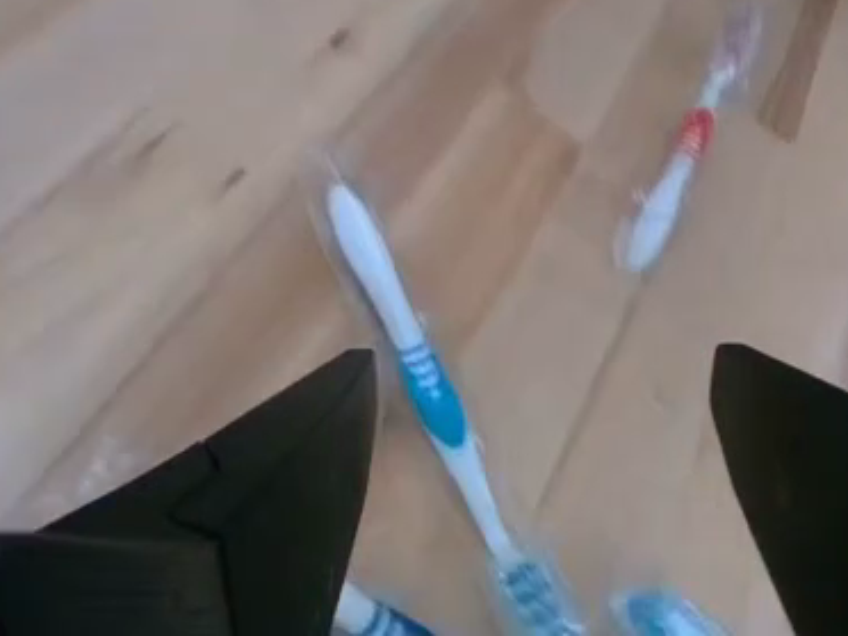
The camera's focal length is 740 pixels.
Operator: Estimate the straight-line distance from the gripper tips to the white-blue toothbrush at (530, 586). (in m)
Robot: 0.123 m
